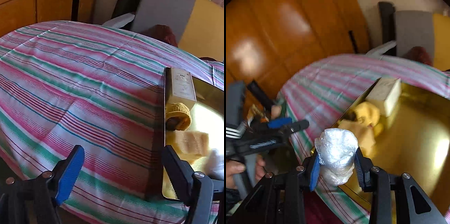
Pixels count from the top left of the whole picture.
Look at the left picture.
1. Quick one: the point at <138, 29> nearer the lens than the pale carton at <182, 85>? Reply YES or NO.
NO.
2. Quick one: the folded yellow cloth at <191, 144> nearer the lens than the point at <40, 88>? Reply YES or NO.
YES.
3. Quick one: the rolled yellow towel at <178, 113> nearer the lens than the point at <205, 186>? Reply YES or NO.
NO.
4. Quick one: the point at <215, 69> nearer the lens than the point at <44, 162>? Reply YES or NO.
NO.
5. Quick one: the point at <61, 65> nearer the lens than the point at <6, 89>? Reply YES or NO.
NO.
